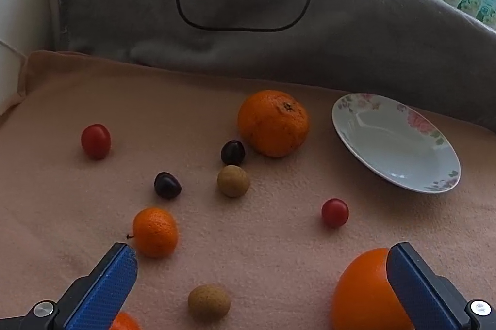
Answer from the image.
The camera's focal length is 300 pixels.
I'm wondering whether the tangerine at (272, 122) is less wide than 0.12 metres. yes
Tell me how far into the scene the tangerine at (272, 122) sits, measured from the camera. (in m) The depth is 0.276 metres.
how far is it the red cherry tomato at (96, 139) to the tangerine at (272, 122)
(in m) 0.166 metres or so.
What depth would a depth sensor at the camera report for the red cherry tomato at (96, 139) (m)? I'd estimate 0.246 metres.
